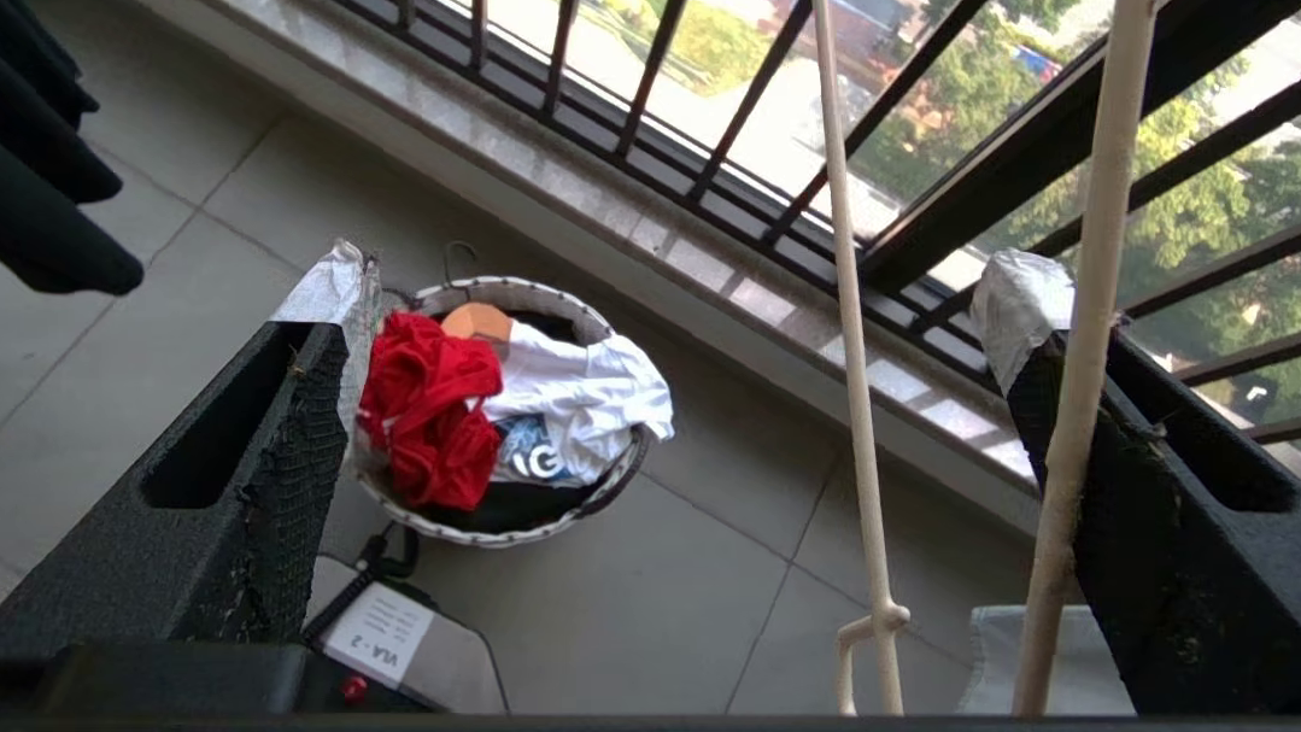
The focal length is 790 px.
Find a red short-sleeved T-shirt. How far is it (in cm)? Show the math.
Position in the image: (428, 411)
Edge pixels: (411, 505), (451, 335)
Size in pixels = √((451 − 411)² + (505 − 335)²) = 175 px
Physical size ≈ 20.5 cm
Distance from the camera = focal length × physical size ÷ size in pixels = 790 × 20.5 ÷ 175 = 92.5 cm
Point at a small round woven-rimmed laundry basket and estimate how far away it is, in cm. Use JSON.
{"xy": [520, 293], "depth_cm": 106.9}
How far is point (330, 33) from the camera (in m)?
1.21
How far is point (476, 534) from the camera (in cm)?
94.5
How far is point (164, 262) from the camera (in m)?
1.32
